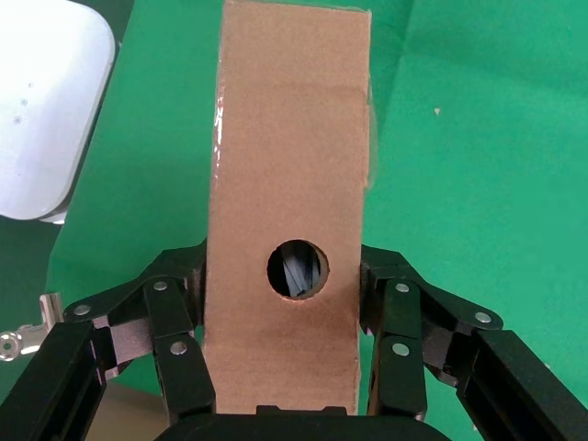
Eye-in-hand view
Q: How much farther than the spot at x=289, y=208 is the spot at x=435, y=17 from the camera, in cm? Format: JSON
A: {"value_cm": 26}
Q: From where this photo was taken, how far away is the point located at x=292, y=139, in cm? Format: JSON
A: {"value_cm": 13}
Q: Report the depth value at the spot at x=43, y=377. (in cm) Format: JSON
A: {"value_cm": 8}
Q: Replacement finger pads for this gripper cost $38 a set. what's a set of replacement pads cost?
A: A set of replacement finger pads costs $38.
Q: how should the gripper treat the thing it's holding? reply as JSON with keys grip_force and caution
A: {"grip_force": "light to moderate", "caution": "it's cardboard, so don't squeeze hard enough to crush the sides"}
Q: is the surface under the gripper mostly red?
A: No, it's mostly green.
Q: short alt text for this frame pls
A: Gripper holding a cardboard box with a round hole
